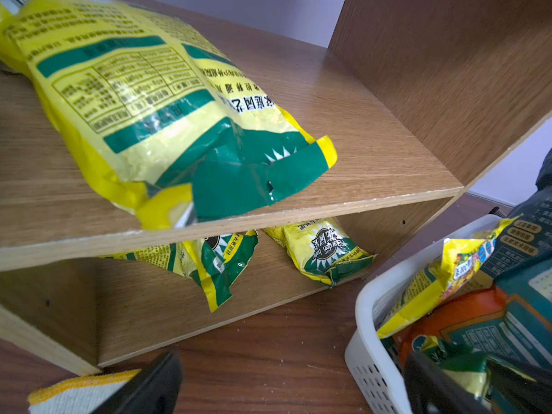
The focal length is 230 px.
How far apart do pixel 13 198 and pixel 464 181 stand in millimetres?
288

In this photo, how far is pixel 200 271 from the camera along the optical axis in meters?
0.19

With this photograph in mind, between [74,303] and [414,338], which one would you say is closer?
[74,303]

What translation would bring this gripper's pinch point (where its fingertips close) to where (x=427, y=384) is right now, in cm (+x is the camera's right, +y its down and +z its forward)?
(4.6, 0.0, -1.9)

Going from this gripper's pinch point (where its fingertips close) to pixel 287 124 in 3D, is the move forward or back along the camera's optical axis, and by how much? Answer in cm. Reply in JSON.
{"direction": "forward", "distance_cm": 5.5}

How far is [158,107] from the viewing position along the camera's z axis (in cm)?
9.9

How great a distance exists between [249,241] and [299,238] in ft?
0.19

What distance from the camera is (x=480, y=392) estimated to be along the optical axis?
0.16 m

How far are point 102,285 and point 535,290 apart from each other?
389 millimetres

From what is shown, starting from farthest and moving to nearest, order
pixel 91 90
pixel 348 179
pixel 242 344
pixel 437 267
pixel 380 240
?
pixel 380 240
pixel 242 344
pixel 437 267
pixel 348 179
pixel 91 90

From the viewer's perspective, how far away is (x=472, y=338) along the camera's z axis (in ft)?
0.66

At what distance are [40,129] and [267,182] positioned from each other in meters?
0.10

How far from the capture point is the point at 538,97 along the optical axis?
156 millimetres

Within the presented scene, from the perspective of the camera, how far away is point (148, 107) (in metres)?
0.10

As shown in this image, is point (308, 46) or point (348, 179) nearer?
point (348, 179)

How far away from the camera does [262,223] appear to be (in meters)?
0.12

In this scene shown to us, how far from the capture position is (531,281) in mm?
196

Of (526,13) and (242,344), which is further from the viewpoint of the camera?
(242,344)

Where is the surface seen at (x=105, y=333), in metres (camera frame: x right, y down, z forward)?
(-0.141, 0.099, 0.195)

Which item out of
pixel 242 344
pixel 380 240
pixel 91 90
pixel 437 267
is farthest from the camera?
pixel 380 240

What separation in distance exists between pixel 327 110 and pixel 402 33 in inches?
4.59

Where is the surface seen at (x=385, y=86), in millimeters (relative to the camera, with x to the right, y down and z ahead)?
(122, -124, 258)

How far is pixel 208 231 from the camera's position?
10.9 centimetres

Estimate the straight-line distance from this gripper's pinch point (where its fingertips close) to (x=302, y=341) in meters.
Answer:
0.18

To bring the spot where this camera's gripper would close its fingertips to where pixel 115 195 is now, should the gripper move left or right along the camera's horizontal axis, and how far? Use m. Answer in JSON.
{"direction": "left", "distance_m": 0.065}

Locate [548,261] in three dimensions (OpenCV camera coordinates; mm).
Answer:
(254, 47, 199)

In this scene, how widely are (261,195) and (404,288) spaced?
0.636ft
